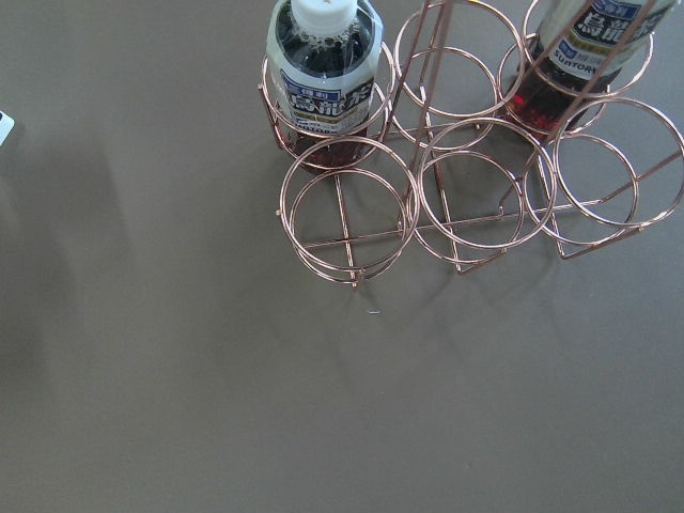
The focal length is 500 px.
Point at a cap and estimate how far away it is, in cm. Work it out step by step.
Position in the image: (319, 16)
Edge pixels: (294, 18), (354, 18)
Apparent size = 354 - 294 = 60 px
True size ≈ 2.8 cm
Distance = focal length × true size / apparent size = 500 × 2.8 / 60 = 23.3 cm
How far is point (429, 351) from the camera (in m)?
0.40
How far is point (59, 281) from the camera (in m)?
0.41
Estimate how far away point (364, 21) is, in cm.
25.1
